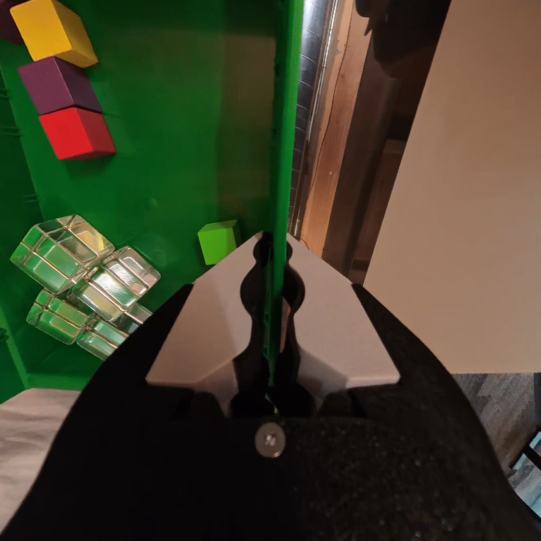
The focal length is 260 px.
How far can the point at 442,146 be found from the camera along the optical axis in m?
0.230

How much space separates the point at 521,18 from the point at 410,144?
0.120 meters

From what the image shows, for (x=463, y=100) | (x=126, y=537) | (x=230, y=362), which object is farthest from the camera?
(x=463, y=100)

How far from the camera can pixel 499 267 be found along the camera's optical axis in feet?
0.969

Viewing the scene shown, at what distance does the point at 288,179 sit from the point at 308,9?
0.170 meters

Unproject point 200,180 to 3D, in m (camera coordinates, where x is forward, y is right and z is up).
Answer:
(0.190, -0.052, 0.067)

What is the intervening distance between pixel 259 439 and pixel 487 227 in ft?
1.092

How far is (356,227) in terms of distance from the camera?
0.253m

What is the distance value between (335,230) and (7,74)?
266 mm

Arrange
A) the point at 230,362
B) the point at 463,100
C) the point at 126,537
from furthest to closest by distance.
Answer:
the point at 463,100
the point at 230,362
the point at 126,537

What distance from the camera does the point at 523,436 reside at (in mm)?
2476

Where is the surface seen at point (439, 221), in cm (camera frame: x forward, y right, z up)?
(26.2, 17.5, 5.1)

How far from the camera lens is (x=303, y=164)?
0.223 metres

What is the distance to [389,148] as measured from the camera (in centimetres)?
22.5

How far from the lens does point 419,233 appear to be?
0.264 m

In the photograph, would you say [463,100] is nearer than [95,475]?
No

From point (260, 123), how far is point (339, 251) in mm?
143

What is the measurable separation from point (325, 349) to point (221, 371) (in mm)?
28

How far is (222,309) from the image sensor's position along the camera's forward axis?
85mm

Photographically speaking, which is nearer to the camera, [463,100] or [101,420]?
[101,420]

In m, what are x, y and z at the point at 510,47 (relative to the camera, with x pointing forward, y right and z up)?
(0.204, 0.200, 0.186)

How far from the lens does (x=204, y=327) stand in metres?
0.079
